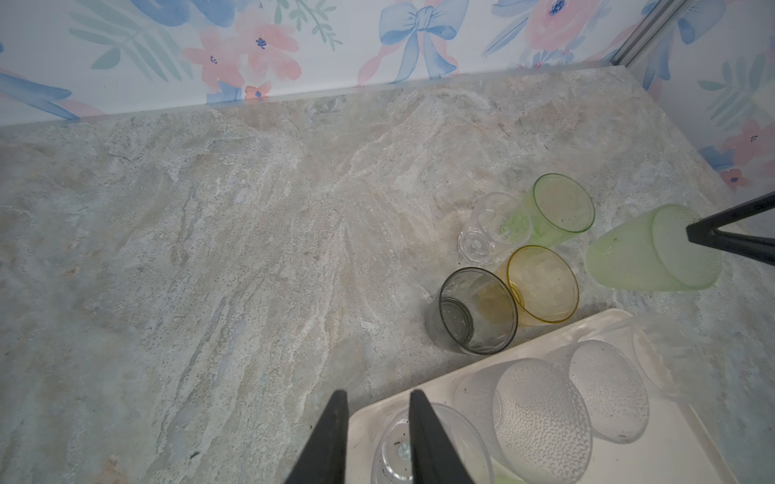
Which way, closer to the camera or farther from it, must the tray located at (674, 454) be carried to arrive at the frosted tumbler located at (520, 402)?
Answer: closer
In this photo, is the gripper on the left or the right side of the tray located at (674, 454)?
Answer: left
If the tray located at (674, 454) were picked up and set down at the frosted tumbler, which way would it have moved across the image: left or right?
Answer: left
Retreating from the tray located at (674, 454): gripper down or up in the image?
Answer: up
